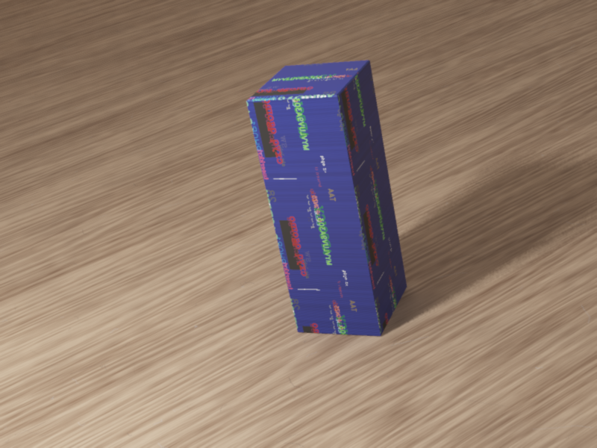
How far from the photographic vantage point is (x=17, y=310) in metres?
0.903

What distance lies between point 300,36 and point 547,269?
0.860m

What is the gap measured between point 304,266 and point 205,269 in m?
0.182

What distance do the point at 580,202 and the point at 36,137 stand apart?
2.529 ft

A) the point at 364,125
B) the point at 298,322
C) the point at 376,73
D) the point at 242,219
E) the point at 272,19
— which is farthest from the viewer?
the point at 272,19

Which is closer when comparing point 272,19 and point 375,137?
point 375,137

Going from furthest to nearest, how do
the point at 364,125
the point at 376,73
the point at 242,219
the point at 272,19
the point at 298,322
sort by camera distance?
the point at 272,19, the point at 376,73, the point at 242,219, the point at 298,322, the point at 364,125

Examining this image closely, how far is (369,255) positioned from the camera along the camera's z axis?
28.61 inches

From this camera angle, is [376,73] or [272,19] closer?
[376,73]

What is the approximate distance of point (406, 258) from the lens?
852 millimetres

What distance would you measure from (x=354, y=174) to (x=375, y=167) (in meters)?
0.046

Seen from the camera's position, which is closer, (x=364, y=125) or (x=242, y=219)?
(x=364, y=125)

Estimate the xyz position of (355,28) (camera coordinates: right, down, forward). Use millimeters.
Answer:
(88, -301, 1545)

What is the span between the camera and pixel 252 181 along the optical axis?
1072 mm

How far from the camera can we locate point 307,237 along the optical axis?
2.400 feet

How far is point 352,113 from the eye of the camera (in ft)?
2.278

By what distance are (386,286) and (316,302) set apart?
5.5 cm

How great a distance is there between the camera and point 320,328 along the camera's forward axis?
76.7 centimetres

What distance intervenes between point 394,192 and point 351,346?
10.55 inches

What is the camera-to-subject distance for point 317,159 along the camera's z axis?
0.697 metres

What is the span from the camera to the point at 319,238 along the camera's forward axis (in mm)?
728

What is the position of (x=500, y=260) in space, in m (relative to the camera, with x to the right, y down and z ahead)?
(0.165, 0.030, 0.819)

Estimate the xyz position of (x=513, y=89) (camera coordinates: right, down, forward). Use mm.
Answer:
(252, -158, 1173)
